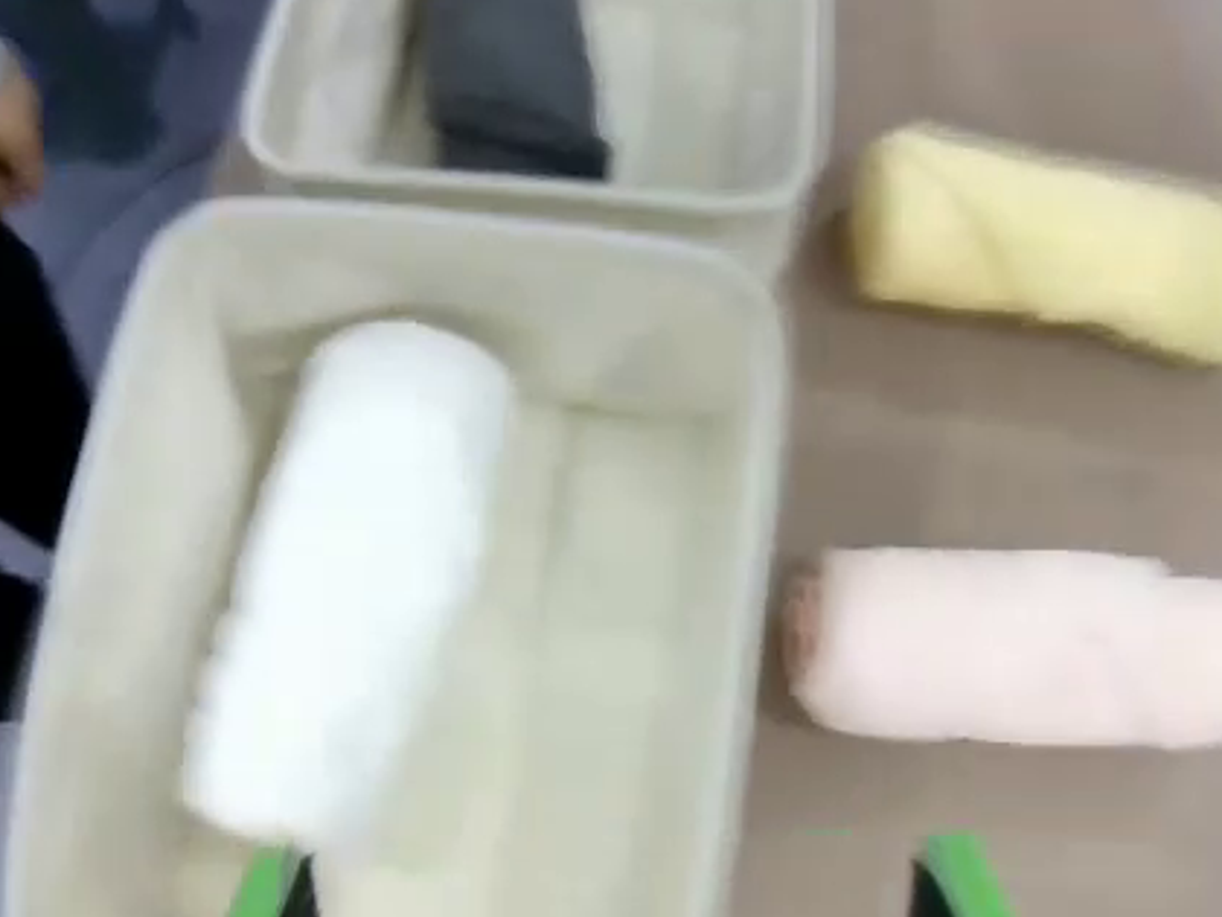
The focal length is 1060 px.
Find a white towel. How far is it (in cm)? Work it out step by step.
Position in the image: (347, 586)
Edges: (243, 550), (464, 624)
Span in pixels = √((464 - 243)² + (624 - 550)²) = 233 px
Actual span ≈ 8.9 cm
Depth = focal length × actual span / span in pixels = 1060 × 8.9 / 233 = 40.5 cm
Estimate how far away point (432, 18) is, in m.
0.441
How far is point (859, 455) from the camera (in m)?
0.472
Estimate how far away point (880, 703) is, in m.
0.396
